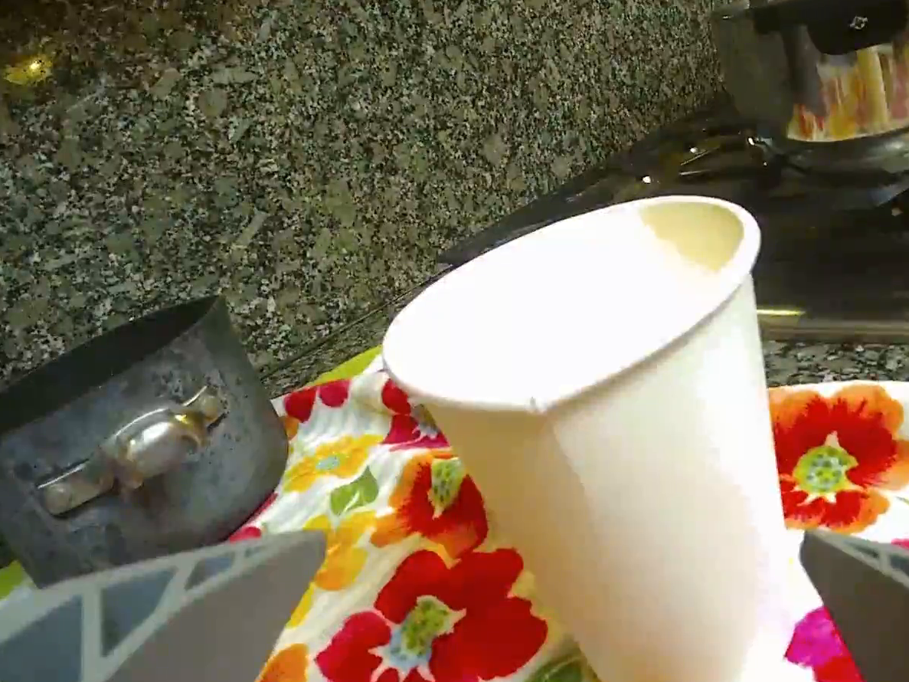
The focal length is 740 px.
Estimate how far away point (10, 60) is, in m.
0.432
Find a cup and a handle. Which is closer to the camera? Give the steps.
Cup: at (639, 545), depth ~ 14.5 cm
Handle: at (168, 434), depth ~ 30.7 cm
Depths: 14.5 < 30.7
Closer: cup
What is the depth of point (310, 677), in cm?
23.3
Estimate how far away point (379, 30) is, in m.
0.613
